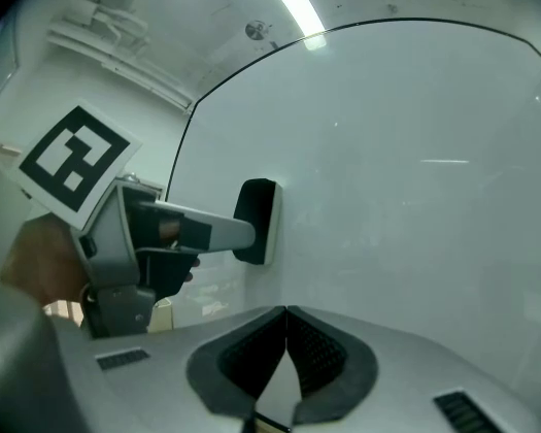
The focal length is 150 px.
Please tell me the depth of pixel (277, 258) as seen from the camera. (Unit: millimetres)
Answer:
196 millimetres
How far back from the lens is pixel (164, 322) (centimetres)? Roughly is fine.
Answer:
33 centimetres
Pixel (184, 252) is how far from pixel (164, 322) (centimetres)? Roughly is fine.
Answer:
41 centimetres
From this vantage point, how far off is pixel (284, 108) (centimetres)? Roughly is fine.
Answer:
25 centimetres
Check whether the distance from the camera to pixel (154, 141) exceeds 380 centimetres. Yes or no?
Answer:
No
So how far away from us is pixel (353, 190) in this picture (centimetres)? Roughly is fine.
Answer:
16 centimetres
